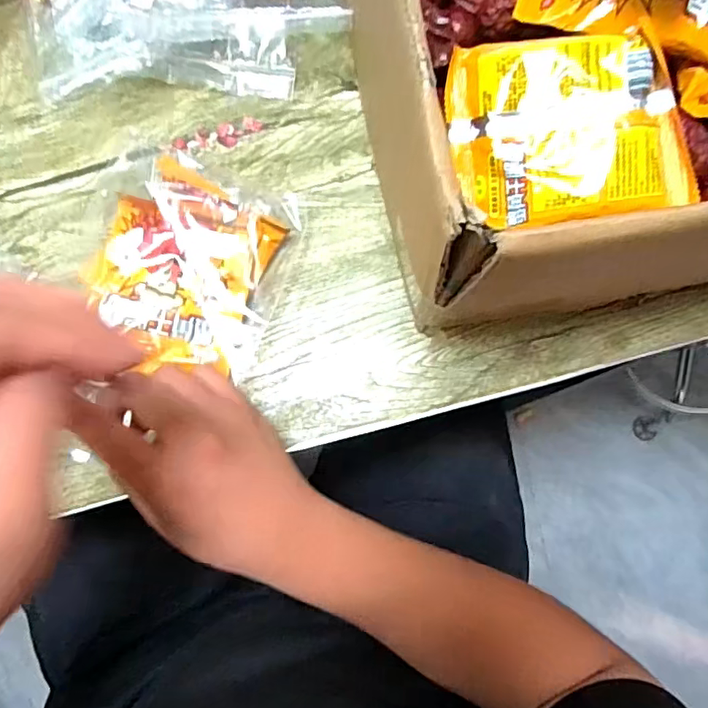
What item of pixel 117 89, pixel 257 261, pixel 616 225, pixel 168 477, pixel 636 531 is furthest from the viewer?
pixel 636 531

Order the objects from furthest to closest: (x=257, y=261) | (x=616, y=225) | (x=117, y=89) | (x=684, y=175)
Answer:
(x=117, y=89) > (x=257, y=261) > (x=684, y=175) > (x=616, y=225)

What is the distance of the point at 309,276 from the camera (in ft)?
1.282

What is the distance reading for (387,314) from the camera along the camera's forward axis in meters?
0.386

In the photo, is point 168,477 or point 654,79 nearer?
point 168,477

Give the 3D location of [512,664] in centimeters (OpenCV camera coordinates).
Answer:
(9.3, 18.2, 30.8)

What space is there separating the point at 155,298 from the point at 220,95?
0.520 feet

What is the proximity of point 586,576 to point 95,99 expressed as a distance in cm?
106.5

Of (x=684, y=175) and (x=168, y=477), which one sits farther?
(x=684, y=175)

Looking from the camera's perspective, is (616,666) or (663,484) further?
(663,484)

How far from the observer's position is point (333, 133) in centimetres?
41.4

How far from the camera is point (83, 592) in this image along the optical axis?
1.485 ft

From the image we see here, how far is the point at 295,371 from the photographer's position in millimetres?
380

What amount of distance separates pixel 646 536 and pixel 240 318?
1.004m

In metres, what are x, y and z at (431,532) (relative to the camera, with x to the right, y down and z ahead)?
(0.070, 0.164, 0.495)

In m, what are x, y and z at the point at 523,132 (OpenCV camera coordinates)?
(0.088, -0.112, 0.310)

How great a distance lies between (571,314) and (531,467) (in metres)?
0.766

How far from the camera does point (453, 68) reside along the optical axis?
0.315 meters

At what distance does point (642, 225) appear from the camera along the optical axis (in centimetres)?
22.5

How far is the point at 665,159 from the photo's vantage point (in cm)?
30.3

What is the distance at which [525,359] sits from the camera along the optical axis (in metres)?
0.380

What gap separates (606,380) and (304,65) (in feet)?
2.887

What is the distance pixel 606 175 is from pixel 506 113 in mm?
61
